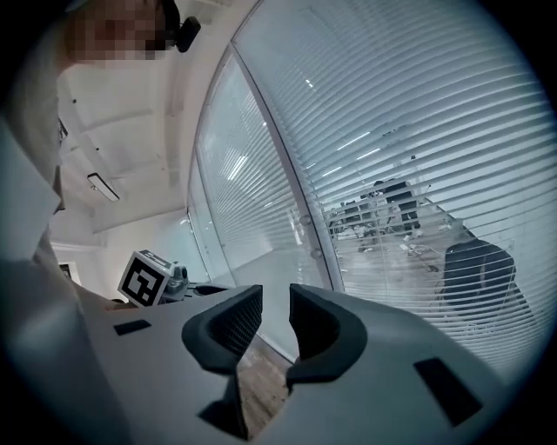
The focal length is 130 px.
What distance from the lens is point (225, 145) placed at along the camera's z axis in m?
0.728

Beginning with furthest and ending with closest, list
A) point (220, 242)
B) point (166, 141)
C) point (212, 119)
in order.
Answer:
point (166, 141)
point (220, 242)
point (212, 119)

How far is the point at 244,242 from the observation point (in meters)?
0.837

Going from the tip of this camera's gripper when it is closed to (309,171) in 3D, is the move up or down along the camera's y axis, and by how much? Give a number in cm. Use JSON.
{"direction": "up", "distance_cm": 19.6}

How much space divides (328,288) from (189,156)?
2253 mm

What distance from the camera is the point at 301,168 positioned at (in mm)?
390

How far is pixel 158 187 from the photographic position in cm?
304.8

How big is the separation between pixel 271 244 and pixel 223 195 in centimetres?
57.3

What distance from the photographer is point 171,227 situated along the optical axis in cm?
335.5

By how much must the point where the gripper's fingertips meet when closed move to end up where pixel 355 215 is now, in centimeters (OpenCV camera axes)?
(20.8, -6.1, 20.5)

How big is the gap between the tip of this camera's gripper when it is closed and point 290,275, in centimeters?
49.9

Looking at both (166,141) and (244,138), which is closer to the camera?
(244,138)

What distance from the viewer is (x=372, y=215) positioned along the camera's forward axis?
0.278 m

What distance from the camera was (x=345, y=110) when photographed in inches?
9.74

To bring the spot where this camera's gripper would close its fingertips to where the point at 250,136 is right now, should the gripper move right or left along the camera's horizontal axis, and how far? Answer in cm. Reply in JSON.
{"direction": "left", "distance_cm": 11.7}

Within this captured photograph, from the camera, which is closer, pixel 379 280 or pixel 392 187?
pixel 392 187

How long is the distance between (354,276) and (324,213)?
0.214 meters

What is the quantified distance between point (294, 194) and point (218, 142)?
2.512 ft

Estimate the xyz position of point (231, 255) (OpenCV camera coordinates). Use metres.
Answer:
(-0.406, 0.319, 1.103)

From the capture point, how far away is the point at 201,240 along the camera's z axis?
2377mm

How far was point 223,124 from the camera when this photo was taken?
2.284ft

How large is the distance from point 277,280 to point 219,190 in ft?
2.505

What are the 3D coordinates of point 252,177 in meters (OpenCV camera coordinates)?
(-0.116, -0.193, 0.588)

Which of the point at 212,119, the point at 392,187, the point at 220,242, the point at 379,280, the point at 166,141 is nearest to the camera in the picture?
the point at 392,187

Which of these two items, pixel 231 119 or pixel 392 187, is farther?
pixel 231 119

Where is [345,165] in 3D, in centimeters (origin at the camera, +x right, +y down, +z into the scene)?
(17.0, -13.6, 29.9)

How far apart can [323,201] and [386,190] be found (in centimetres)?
17.0
